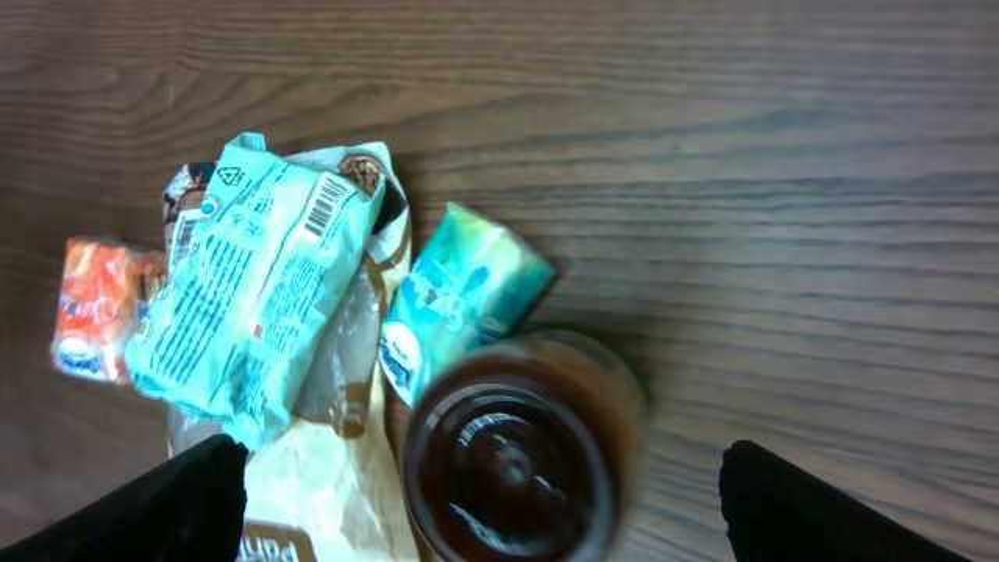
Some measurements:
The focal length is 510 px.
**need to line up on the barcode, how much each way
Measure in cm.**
Left by 6.9 cm, up by 1.3 cm.

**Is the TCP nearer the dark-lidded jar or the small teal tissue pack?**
The dark-lidded jar.

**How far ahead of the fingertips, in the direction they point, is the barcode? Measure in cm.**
12.6 cm.

